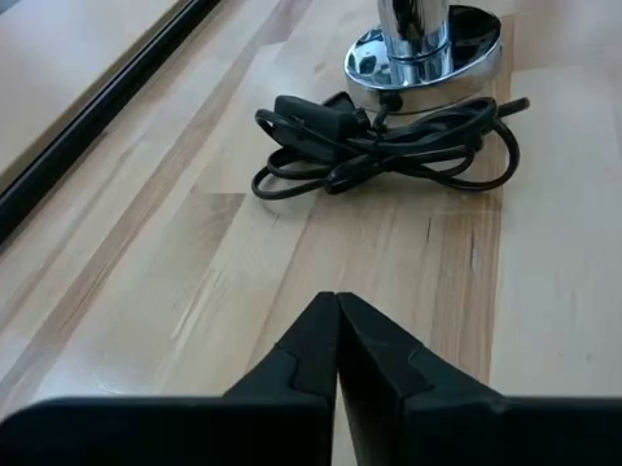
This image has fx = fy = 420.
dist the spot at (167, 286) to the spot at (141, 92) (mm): 259
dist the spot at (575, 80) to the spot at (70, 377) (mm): 301
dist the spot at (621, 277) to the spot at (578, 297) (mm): 17
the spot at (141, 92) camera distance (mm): 400
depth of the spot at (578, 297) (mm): 152
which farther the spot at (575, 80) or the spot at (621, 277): spot at (575, 80)
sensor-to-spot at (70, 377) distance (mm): 200
